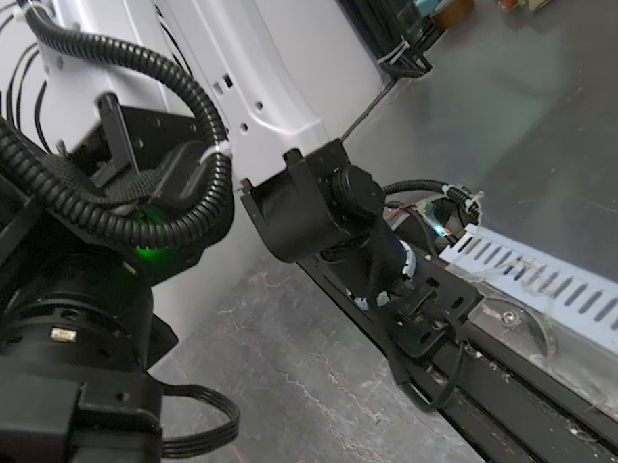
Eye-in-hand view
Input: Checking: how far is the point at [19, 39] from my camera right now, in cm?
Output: 54.3 centimetres
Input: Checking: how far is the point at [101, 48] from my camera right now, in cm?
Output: 21.6 centimetres
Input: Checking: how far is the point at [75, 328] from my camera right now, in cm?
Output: 15.4 centimetres
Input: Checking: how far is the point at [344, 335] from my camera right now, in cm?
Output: 42.4 centimetres
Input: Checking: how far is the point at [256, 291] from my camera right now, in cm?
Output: 59.0 centimetres
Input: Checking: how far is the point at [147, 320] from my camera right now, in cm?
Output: 19.9 centimetres
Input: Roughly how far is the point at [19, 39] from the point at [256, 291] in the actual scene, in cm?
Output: 38.2 centimetres
